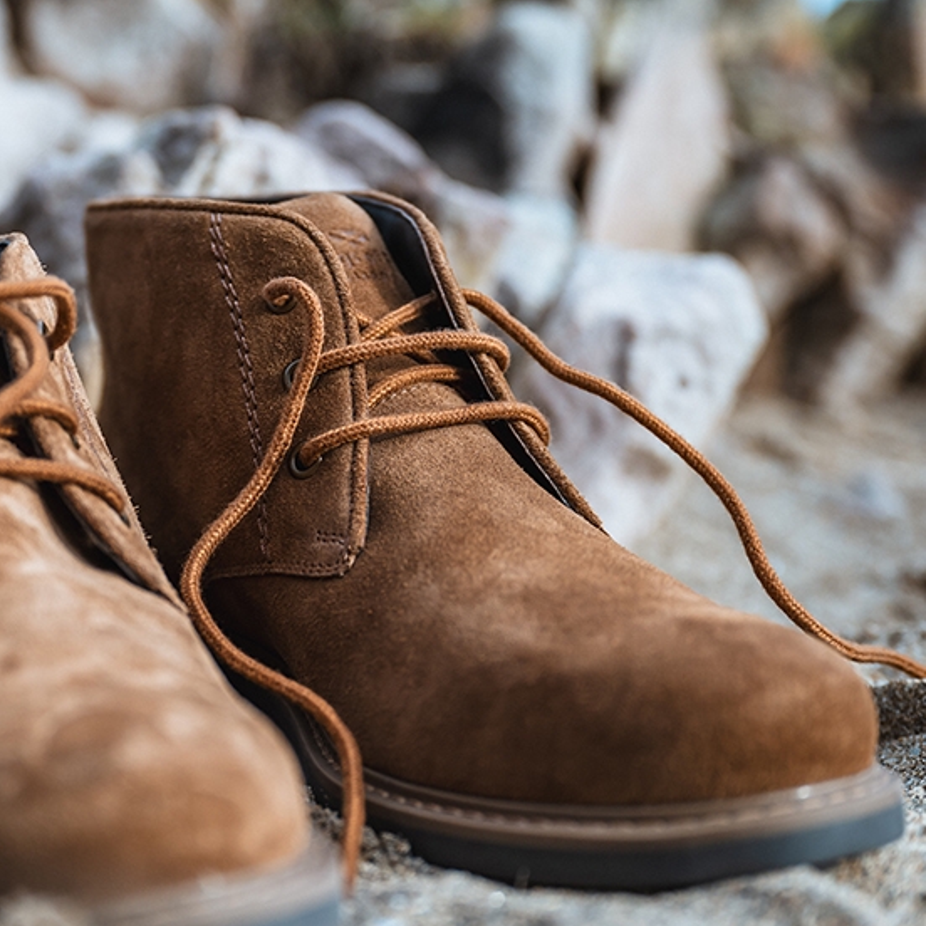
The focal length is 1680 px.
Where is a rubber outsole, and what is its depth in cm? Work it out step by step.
Location: (614, 827)
Endpoints: (312, 792), (896, 837)
Size in pixels = sqrt((896 - 312)**2 + (837 - 792)**2) = 586 px
Actual size ~ 11.4 cm
Depth = focal length * actual size / size in pixels = 1680 * 11.4 / 586 = 32.7 cm
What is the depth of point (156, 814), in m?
0.276
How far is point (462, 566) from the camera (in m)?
0.372
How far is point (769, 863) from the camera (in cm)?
32.0
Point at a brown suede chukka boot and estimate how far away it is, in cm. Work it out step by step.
Location: (452, 564)
Endpoints: (89, 228), (774, 866)
Size in pixels = sqrt((774 - 89)**2 + (866 - 228)**2) = 936 px
Actual size ~ 21.1 cm
Depth = focal length * actual size / size in pixels = 1680 * 21.1 / 936 = 37.9 cm
